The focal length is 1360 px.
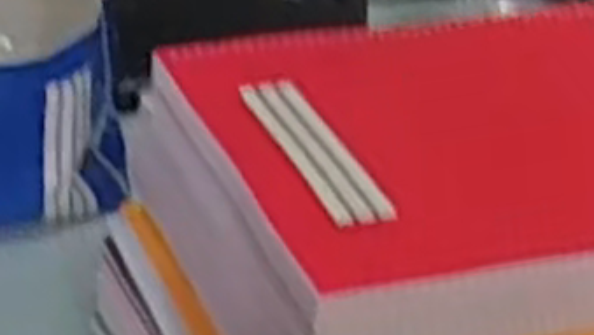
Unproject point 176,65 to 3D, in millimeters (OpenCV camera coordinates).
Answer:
(-55, -46, 616)

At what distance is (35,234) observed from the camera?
737mm

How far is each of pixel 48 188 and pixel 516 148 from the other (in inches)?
9.74

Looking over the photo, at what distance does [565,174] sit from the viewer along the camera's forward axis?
0.654 meters

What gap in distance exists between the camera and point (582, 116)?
649 mm

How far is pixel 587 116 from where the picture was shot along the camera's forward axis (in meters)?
0.651

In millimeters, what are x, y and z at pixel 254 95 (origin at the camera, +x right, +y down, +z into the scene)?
(-18, -31, 593)

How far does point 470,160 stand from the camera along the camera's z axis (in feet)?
2.141

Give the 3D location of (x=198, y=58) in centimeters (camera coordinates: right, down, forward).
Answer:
(-4.5, -5.0, 62.1)

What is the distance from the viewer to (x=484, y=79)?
65.8 centimetres

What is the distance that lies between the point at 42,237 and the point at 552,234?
0.894 feet

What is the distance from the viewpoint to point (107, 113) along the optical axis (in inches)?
29.15

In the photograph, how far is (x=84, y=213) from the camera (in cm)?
74.5

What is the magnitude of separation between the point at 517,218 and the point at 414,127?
6.5 cm

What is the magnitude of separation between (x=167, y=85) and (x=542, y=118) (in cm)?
17.9

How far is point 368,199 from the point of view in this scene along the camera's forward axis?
0.535 meters

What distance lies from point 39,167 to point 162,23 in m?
0.190

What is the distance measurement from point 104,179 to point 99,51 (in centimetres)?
8.0
